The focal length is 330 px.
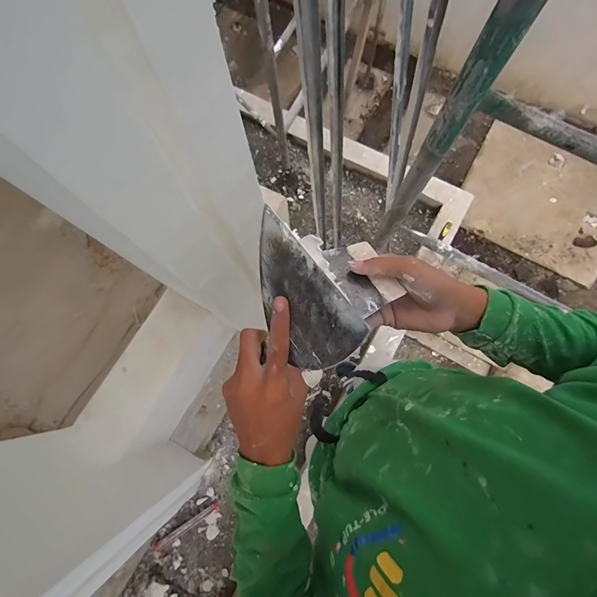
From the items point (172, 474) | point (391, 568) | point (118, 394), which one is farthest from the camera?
point (172, 474)

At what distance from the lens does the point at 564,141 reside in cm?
40.0

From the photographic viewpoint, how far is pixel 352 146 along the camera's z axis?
1.704 metres

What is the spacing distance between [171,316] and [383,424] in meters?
1.066

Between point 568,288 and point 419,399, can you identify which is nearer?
point 419,399

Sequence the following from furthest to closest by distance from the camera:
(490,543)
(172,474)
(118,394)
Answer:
1. (172,474)
2. (118,394)
3. (490,543)

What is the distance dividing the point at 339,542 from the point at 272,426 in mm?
134

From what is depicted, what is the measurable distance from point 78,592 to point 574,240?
10.073ft

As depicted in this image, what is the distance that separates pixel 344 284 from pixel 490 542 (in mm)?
232

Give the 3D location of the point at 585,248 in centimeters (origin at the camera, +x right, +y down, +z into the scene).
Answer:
(185.7, -32.2, 214.4)

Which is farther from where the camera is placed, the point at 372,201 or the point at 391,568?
the point at 372,201

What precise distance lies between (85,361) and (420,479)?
165.6 cm

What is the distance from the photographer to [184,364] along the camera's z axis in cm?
138.2

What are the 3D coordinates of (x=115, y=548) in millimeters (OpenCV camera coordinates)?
(-663, 906, 1197)

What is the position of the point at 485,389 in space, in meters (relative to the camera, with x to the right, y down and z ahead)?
(0.195, 0.095, 0.345)

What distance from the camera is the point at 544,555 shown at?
0.186m

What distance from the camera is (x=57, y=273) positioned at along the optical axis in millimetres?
1429

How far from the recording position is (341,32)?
1.855ft

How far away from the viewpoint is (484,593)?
0.190 m

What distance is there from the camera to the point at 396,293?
13.34 inches

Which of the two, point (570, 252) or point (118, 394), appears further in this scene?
point (570, 252)

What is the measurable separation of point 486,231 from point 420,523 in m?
2.323

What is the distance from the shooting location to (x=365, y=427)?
437 millimetres
